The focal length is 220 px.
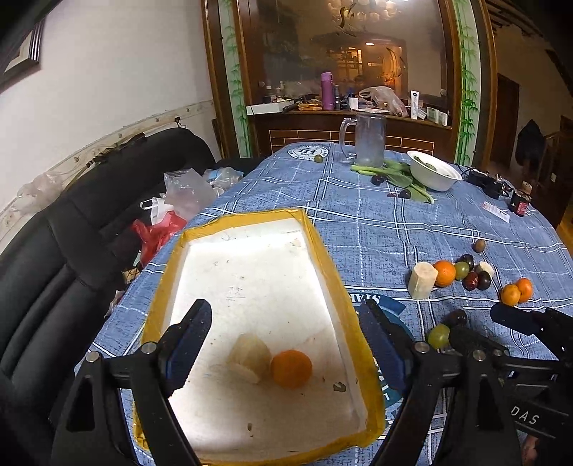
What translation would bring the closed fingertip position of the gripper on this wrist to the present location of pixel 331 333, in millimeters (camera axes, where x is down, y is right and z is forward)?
(56, 46, 70)

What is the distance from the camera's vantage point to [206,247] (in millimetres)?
316

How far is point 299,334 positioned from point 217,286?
4.64 inches

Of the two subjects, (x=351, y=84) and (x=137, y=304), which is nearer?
(x=137, y=304)

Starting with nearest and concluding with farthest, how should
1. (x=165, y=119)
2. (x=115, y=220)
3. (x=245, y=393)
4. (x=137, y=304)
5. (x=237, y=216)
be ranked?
(x=245, y=393), (x=137, y=304), (x=237, y=216), (x=115, y=220), (x=165, y=119)

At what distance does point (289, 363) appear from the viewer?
0.160 m

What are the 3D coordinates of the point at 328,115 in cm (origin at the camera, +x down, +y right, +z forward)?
(-67.4, 23.1, 102.2)

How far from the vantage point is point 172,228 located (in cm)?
64.3

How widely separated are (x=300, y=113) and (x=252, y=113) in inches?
11.21

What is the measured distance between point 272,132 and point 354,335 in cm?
129.0

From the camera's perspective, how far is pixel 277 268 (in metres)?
0.279

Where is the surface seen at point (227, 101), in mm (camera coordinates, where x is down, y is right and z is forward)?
(-974, -400, 1269)

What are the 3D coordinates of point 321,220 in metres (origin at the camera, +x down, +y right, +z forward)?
(-0.034, 0.059, 0.352)

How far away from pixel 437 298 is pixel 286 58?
4.882 feet

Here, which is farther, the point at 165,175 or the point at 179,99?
the point at 179,99

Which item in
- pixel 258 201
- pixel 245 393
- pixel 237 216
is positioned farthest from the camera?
pixel 258 201

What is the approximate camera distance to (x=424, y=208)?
34.3cm

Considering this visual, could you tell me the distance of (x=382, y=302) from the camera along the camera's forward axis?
224 millimetres

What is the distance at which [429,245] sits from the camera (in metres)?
0.284

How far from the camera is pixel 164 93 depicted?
40.06 inches

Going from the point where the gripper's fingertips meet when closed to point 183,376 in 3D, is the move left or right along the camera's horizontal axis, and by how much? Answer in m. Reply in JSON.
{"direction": "left", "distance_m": 0.041}

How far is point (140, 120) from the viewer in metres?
0.930

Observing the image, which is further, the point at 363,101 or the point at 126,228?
the point at 363,101

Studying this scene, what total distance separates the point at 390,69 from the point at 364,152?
93.2 cm

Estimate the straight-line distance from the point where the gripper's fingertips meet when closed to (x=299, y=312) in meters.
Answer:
0.105

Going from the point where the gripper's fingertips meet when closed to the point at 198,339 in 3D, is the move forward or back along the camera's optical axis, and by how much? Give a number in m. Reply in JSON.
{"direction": "back", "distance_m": 0.039}

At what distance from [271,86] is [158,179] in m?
0.933
